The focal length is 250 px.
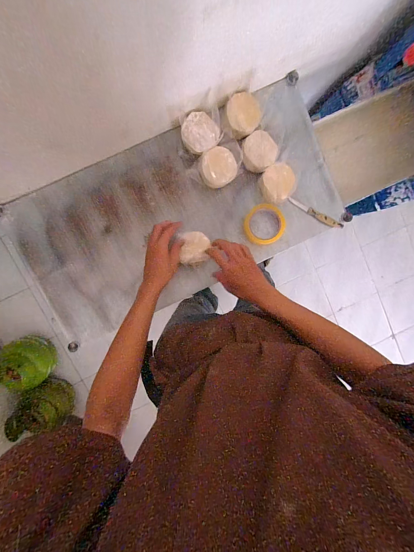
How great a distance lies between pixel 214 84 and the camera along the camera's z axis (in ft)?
1.68

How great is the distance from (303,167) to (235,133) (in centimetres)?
19.1

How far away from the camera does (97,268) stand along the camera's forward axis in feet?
2.06

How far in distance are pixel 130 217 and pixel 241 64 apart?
15.79 inches

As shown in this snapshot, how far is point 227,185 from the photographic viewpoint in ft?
2.01

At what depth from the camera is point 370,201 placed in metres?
0.81

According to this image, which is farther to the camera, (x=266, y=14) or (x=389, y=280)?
(x=389, y=280)

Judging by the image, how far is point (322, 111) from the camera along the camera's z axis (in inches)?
31.87

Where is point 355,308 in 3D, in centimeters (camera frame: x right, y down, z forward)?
(88.3, 19.3, 147.4)

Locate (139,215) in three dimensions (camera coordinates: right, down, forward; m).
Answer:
(-0.168, -0.150, 0.617)

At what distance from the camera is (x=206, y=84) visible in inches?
20.17

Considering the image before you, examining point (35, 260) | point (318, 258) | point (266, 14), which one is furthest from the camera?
point (318, 258)

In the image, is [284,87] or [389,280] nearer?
[284,87]

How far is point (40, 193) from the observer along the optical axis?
0.58 metres

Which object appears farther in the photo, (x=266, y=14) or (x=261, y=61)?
(x=261, y=61)

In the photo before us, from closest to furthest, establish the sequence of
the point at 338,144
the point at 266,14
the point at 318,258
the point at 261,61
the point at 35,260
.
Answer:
the point at 266,14 < the point at 261,61 < the point at 35,260 < the point at 338,144 < the point at 318,258

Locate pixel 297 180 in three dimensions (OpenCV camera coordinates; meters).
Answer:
(0.221, -0.236, 0.610)

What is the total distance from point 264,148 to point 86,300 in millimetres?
563

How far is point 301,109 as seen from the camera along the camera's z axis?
611 millimetres

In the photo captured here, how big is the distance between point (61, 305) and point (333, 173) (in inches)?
34.91

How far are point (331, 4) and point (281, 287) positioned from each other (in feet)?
4.01

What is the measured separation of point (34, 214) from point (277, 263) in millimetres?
1273

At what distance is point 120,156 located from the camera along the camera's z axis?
23.15 inches
